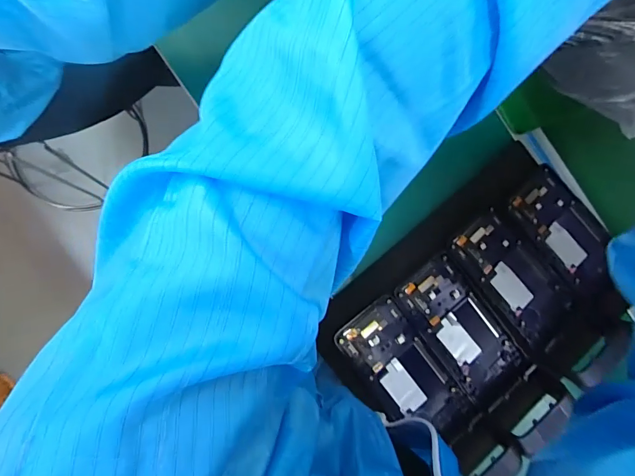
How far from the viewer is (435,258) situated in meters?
0.43

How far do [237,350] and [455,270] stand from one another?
0.36 meters

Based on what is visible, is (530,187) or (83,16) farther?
(530,187)

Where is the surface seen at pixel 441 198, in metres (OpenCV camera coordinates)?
(0.144, -0.046, 0.444)

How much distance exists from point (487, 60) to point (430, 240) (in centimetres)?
28.3

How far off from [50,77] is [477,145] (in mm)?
588

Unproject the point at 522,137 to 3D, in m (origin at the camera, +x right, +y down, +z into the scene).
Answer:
(0.251, -0.122, 0.468)

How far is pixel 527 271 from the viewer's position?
45.4cm

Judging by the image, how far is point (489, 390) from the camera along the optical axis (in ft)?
1.41

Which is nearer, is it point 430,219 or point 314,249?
point 314,249

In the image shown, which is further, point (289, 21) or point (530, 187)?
point (530, 187)

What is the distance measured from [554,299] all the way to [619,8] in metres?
0.31

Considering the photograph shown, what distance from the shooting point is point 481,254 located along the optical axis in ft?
1.45

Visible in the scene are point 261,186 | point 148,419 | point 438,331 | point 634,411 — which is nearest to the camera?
point 148,419

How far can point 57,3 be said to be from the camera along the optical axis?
0.808 feet

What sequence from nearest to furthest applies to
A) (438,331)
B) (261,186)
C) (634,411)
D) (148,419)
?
1. (148,419)
2. (261,186)
3. (634,411)
4. (438,331)

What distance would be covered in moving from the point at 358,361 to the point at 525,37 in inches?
13.07

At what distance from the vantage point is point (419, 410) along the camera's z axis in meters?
0.42

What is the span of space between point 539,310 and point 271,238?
42.3cm

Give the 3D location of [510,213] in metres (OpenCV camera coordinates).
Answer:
(0.228, -0.028, 0.452)

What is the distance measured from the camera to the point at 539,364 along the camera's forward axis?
17.26 inches

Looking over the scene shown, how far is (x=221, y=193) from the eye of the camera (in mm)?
140

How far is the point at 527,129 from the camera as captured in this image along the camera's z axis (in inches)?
17.98
